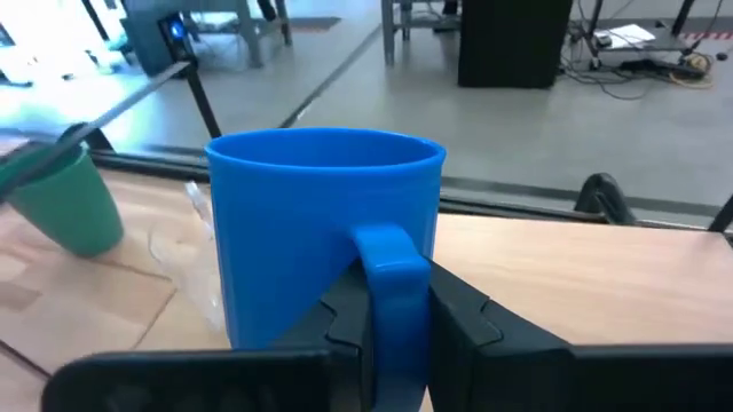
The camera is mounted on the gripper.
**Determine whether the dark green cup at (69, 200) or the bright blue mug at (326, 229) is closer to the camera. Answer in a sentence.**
Of the dark green cup at (69, 200) and the bright blue mug at (326, 229), the shallower in depth is the bright blue mug.

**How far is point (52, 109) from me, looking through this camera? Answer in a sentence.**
The distance from the camera to point (52, 109) is 284.3 centimeters.

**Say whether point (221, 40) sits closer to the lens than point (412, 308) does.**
No

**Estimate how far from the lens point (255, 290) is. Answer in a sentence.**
Seen from the camera, point (255, 290) lies at a depth of 11.4 centimeters.

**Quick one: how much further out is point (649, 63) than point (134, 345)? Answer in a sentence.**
Depth-wise, point (649, 63) exceeds point (134, 345) by 217.8 centimeters.

